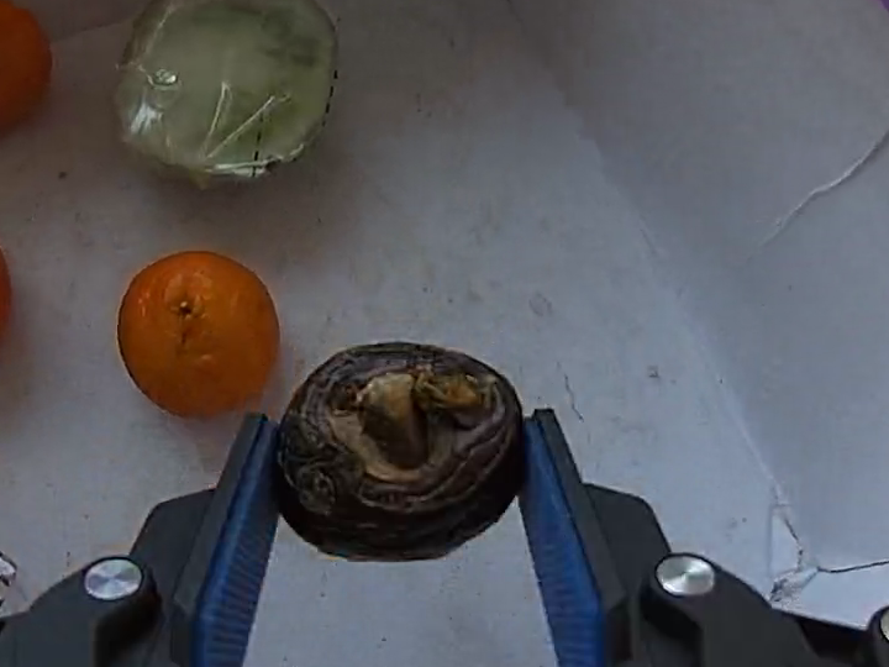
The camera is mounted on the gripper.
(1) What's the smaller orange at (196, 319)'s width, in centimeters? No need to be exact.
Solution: 4
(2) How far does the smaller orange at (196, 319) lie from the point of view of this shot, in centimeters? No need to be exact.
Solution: 15
